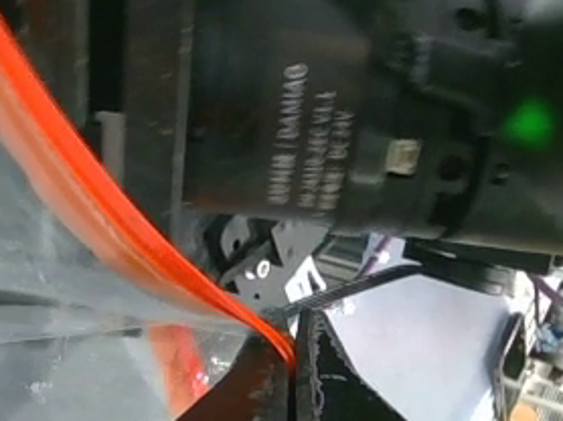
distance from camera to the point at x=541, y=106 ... 0.132 metres
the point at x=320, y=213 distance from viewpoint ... 0.157 metres
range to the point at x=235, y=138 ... 0.146 metres
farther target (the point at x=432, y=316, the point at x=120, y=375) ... the point at x=432, y=316
